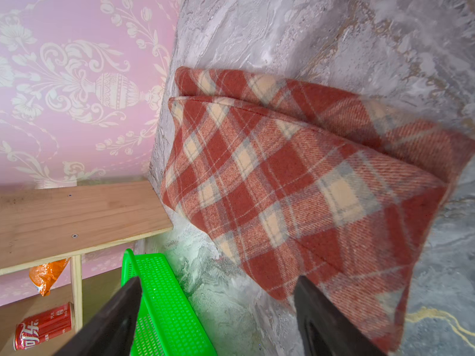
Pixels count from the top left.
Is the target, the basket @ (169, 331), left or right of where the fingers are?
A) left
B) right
A) left
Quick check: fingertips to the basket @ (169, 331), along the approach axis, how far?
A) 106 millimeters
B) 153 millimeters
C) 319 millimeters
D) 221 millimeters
B) 153 millimeters
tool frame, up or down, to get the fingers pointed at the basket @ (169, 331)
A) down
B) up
A) down
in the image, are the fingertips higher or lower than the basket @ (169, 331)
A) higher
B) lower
A) higher
